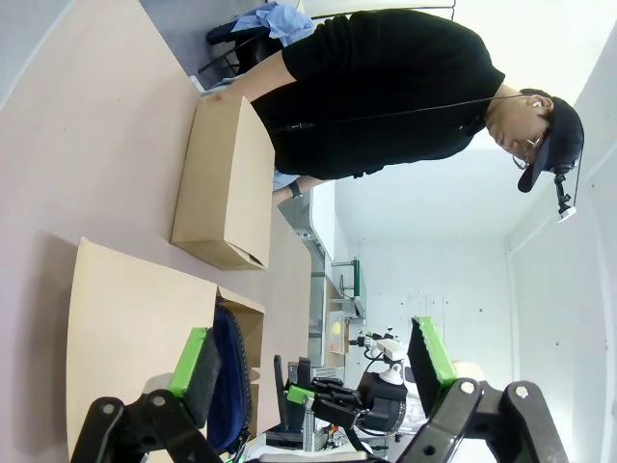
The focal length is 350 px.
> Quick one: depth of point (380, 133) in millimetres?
732 mm
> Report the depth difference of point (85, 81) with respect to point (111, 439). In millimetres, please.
220 mm
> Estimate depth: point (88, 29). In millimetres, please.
284 mm
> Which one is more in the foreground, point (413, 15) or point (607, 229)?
point (413, 15)
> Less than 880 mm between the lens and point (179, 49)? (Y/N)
N
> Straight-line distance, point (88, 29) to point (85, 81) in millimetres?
65 mm
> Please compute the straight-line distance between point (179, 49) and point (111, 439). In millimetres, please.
2022 mm
